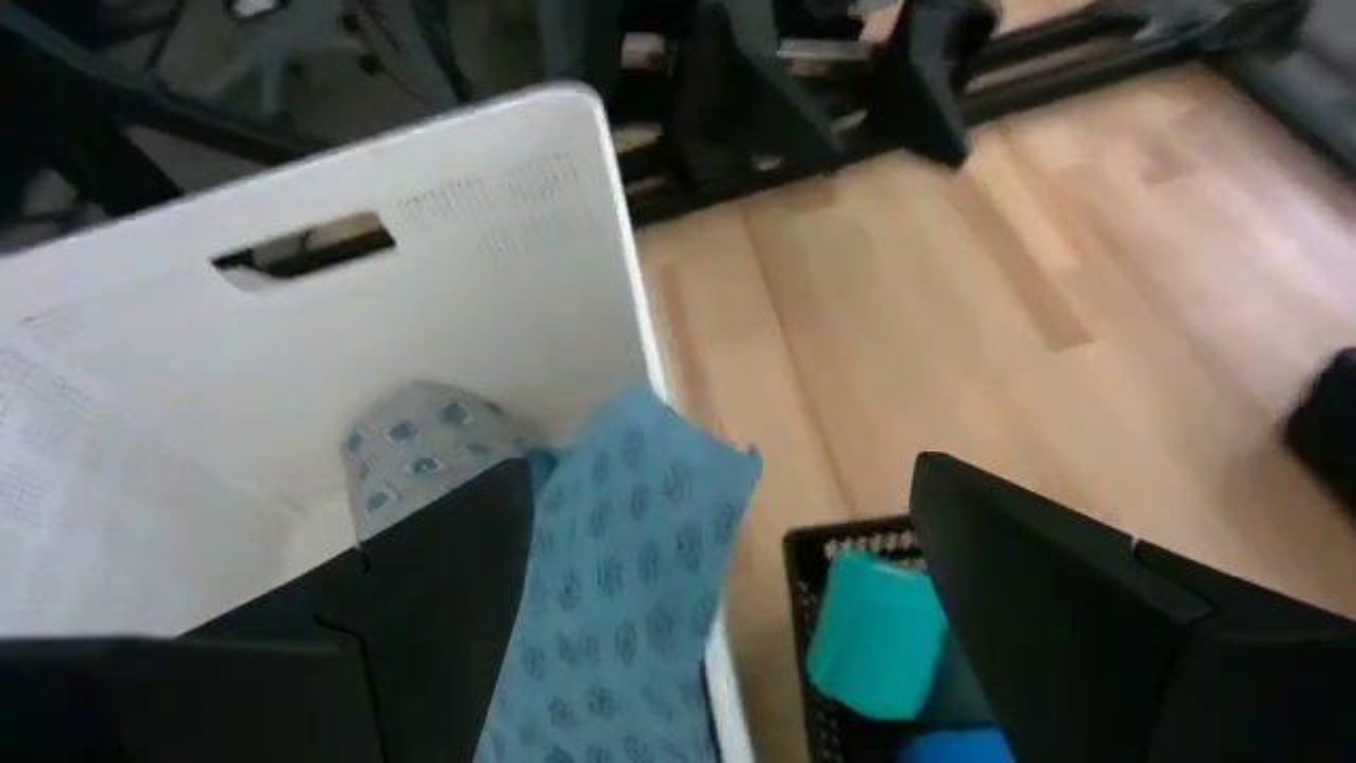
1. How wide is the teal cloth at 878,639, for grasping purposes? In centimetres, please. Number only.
4.6
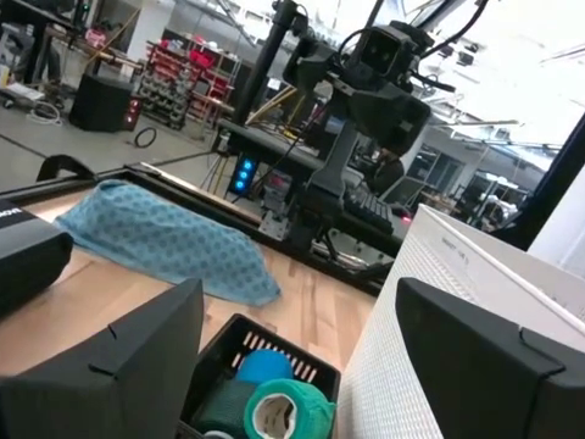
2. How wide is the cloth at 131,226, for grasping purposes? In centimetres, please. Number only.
9.2
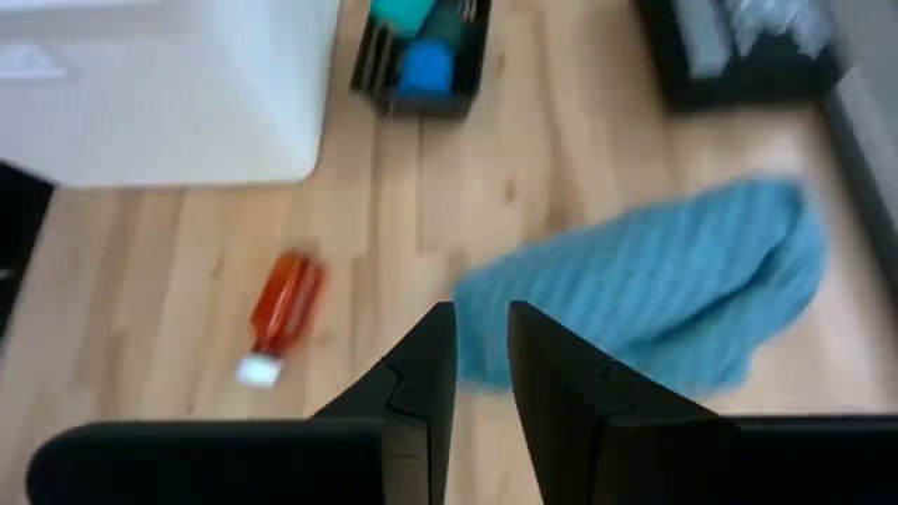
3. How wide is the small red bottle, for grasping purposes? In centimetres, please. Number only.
4.2
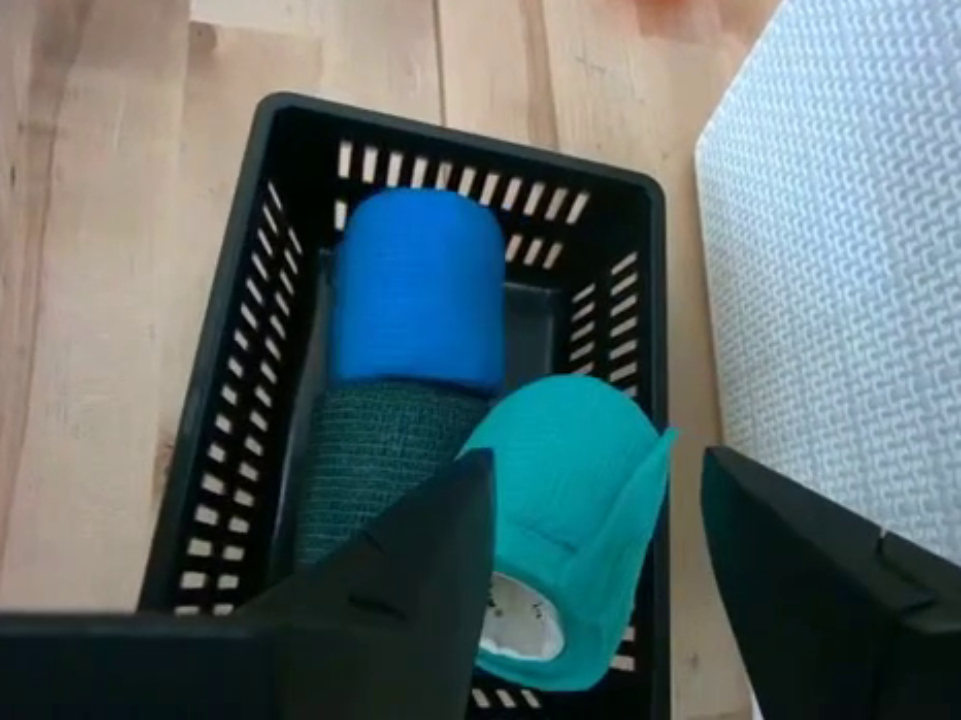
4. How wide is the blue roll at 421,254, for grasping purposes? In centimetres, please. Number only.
4.6
